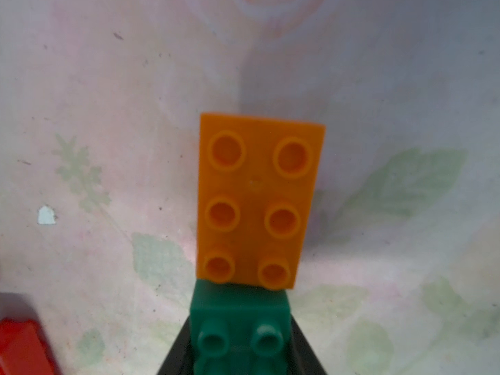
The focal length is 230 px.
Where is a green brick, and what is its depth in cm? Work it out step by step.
Location: (238, 315)
Endpoints: (191, 334), (290, 334)
Span in pixels = 290 - 191 = 99 px
Physical span ≈ 3.1 cm
Depth = focal length · physical span / span in pixels = 230 · 3.1 / 99 = 7.2 cm
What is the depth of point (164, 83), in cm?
9.3
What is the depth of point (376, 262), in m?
0.11
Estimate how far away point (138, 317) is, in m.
0.14
